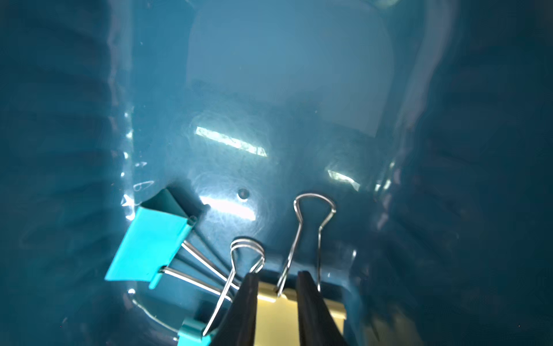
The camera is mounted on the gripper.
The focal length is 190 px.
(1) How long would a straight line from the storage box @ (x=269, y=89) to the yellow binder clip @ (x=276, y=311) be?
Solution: ~4.1 inches
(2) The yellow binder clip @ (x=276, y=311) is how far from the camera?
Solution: ~4.1 inches
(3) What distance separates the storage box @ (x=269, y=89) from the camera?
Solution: ~3.4 inches
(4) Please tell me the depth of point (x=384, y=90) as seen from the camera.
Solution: ~3.2 inches
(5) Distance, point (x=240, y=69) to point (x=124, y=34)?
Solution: ~2.1 inches
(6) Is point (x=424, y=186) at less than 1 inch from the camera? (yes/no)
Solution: No
